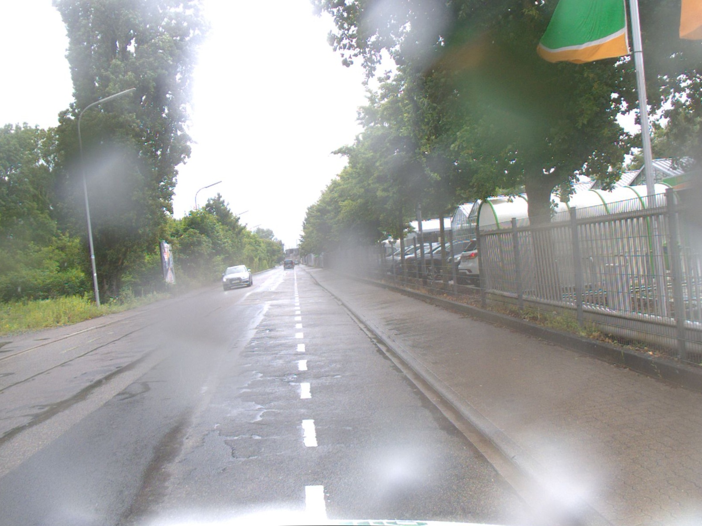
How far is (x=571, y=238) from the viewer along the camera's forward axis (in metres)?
10.4

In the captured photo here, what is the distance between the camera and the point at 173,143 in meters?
45.7

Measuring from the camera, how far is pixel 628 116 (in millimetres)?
12575

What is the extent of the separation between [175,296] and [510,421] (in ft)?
138

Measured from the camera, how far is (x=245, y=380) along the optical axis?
9.13 m

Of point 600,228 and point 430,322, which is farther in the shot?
point 430,322

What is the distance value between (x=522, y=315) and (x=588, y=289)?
2.67 metres

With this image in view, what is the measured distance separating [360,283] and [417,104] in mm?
22369

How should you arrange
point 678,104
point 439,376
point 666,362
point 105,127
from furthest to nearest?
1. point 105,127
2. point 678,104
3. point 439,376
4. point 666,362

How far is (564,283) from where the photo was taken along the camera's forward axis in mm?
10955

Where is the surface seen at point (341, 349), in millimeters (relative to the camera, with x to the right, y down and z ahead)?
(-167, 1400, 12088)

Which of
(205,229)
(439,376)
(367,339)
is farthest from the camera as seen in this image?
(205,229)

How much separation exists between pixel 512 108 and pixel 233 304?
18.6 m

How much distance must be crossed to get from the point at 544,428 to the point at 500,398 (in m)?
1.27

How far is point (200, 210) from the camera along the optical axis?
65485 mm

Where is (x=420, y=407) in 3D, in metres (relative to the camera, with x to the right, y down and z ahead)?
(0.72, 1.44, 7.40)

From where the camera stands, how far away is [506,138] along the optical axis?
12.4 meters

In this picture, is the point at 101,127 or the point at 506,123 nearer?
the point at 506,123

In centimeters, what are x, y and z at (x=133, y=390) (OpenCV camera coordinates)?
(-276, 155, 894)

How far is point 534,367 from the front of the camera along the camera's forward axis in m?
8.53

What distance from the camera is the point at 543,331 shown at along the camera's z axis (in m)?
10.7

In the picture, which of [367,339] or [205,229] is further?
[205,229]

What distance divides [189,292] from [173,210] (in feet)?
30.2
